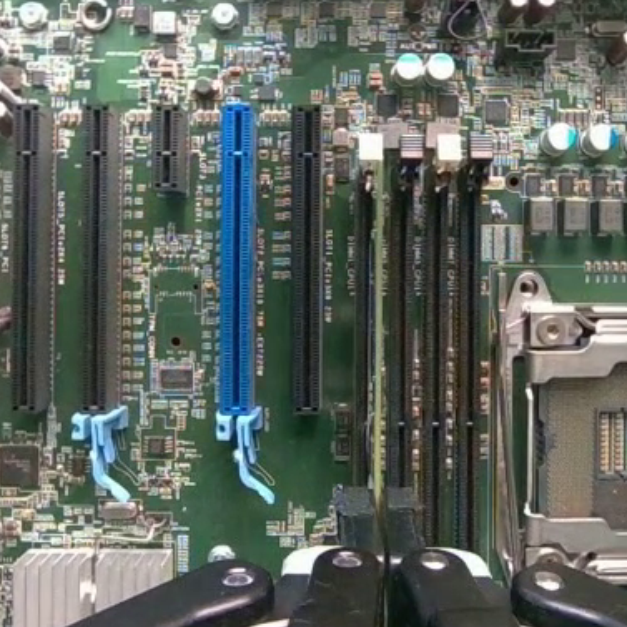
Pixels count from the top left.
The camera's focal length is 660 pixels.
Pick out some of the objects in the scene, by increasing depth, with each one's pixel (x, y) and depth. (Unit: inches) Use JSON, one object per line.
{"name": "black PCIe slot", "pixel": [32, 240], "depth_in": 7.6}
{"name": "cylindrical capacitor", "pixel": [408, 69], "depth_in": 7.7}
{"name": "black PCIe slot", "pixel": [306, 148], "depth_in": 7.7}
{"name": "cylindrical capacitor", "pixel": [596, 142], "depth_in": 7.7}
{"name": "cylindrical capacitor", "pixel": [557, 138], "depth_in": 7.7}

